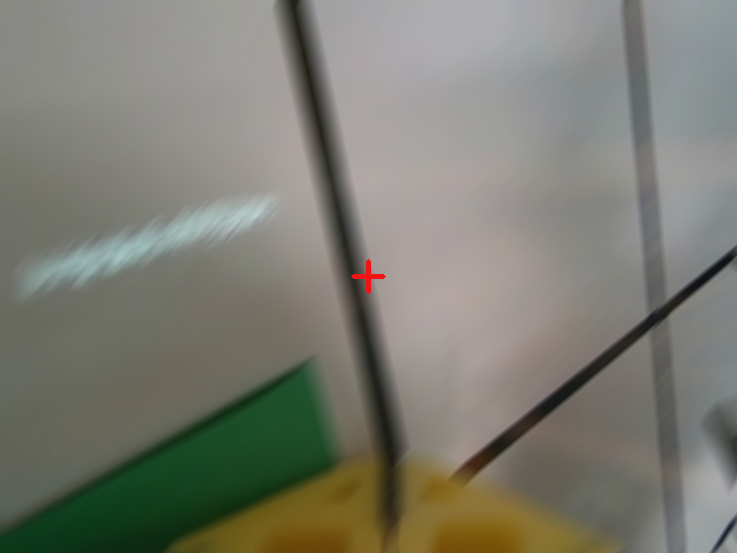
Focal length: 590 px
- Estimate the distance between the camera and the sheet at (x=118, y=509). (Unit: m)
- 0.069 metres
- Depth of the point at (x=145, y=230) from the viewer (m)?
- 0.070 metres
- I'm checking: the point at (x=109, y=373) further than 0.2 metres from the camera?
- no
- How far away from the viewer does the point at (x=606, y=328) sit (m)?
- 0.143 metres
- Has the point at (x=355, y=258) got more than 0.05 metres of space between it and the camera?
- yes
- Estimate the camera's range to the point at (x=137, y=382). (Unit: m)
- 0.071 metres
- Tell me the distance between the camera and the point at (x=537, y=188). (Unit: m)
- 0.120 metres
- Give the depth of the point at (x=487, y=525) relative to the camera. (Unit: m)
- 0.071 metres
